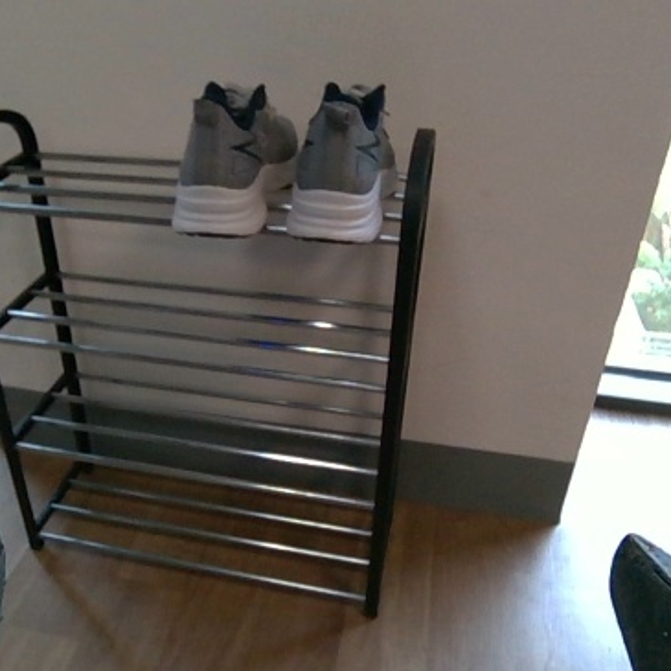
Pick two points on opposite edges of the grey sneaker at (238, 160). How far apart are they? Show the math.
Real size ≈ 13.2 cm
Edge pixels: (227, 235), (249, 92)
Size in the image = √((249 − 227)² + (235 − 92)²) = 145 px
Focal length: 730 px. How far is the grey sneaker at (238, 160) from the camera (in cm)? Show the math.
Distance = focal length × real size / size in the image = 730 × 13.2 / 145 = 66.5 cm
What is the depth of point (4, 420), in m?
0.972
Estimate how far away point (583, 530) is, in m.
1.035
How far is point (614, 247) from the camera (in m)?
0.742
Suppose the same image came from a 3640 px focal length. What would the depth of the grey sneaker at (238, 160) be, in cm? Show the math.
Distance = focal length × real size / size in the image = 3640 × 13.2 / 145 = 331.4 cm
